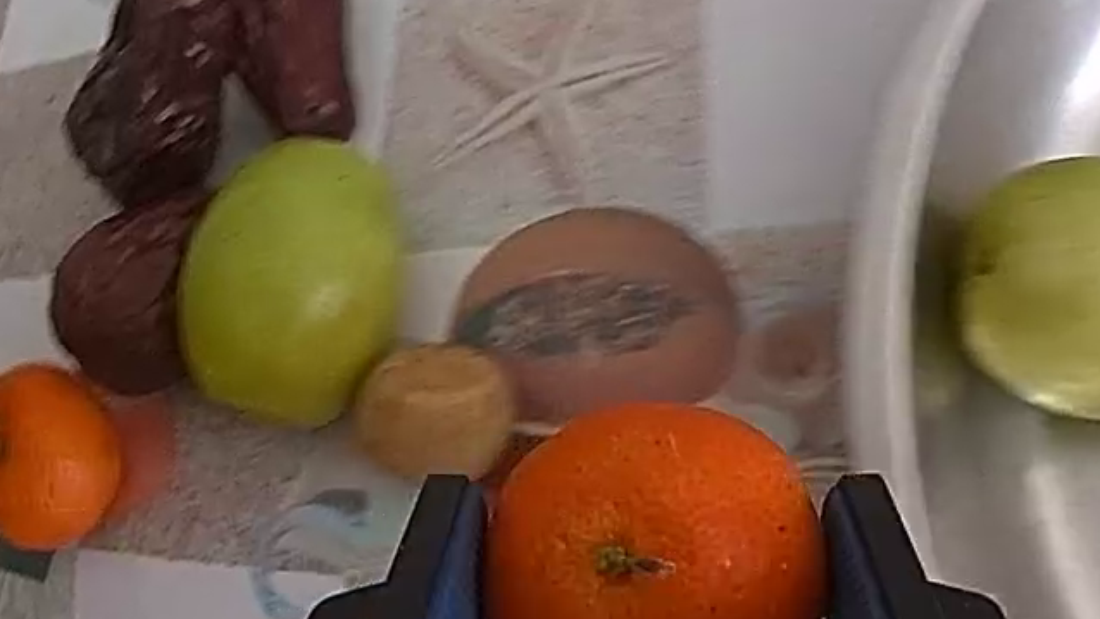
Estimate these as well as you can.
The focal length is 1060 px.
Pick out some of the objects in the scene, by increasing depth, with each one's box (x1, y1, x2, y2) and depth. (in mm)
1. small brown fruit: [353, 345, 514, 478], 159 mm
2. green fruit: [178, 138, 402, 428], 159 mm
3. dried red date: [50, 191, 209, 395], 174 mm
4. dried red date: [66, 40, 222, 207], 180 mm

